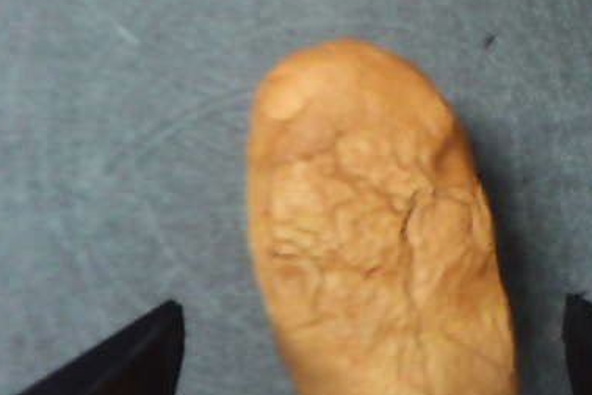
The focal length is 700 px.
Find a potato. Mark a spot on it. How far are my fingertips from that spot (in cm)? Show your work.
Where the fingertips would meet: at (378, 322), depth ≈ 12.3 cm
Potato: at (379, 264), depth ≈ 13.7 cm
Forward = object depth - fingertip depth = 13.7 - 12.3 = 1.4 cm
Right of the fingertips ≈ 0.0 cm
Down from the fingertips ≈ -0.8 cm
Total distance = √(forward² + right² + down²) = √(1.4² + 0.0² + (-0.8)²) = 1.6 cm
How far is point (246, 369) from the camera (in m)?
0.18
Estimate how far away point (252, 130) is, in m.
0.15
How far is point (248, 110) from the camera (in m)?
0.19
